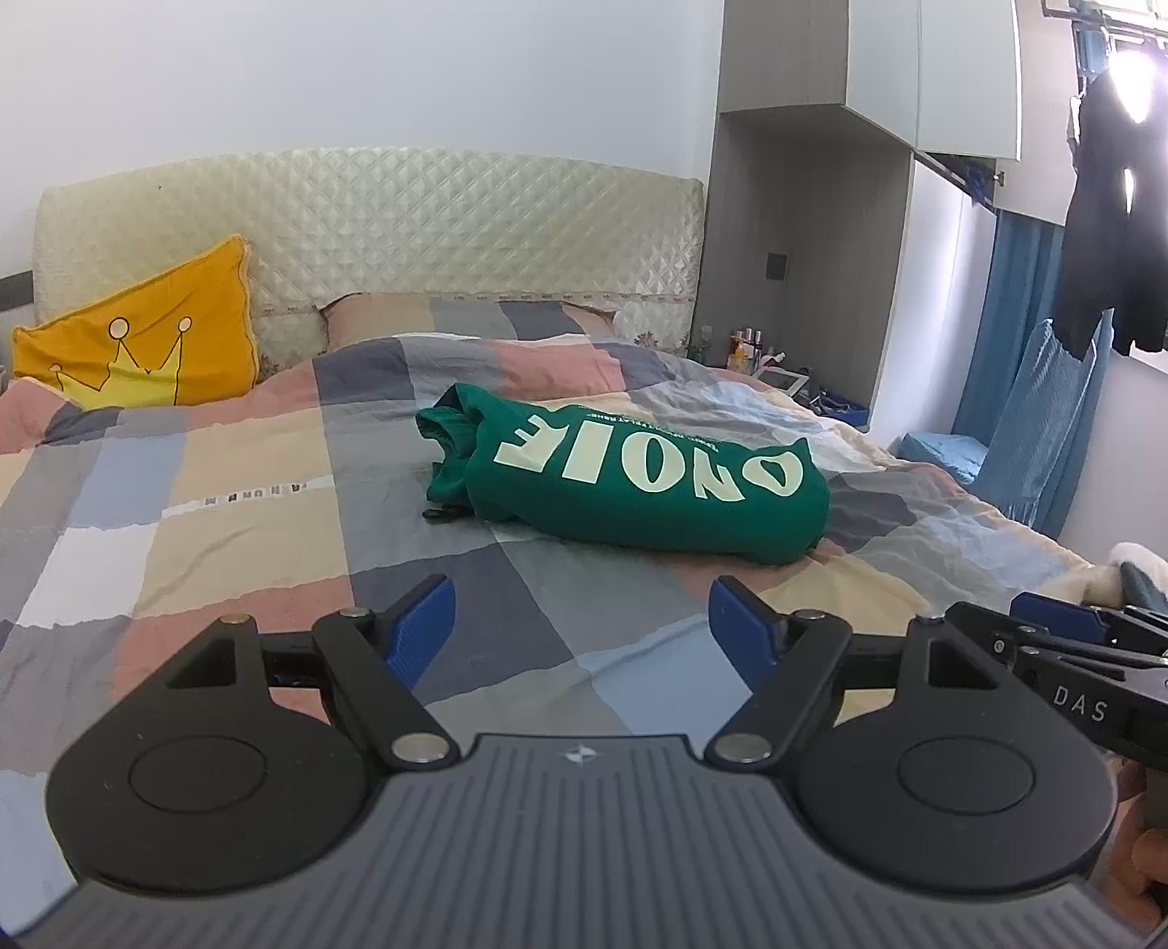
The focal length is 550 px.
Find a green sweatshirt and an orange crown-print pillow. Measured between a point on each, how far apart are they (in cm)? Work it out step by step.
Green sweatshirt: at (582, 472), depth ≈ 56.6 cm
Orange crown-print pillow: at (168, 341), depth ≈ 83.7 cm
Difference in the image plane ≈ 85.7 cm
Depth difference = 83.7 - 56.6 = 27.1 cm
Distance = √(difference in the image plane² + depth difference²) = √(85.7² + 27.1²) = 89.9 cm
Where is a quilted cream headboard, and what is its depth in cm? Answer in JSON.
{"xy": [330, 222], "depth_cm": 107.5}
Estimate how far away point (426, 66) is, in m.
1.053
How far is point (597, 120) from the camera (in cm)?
128.9
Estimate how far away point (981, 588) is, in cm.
51.2
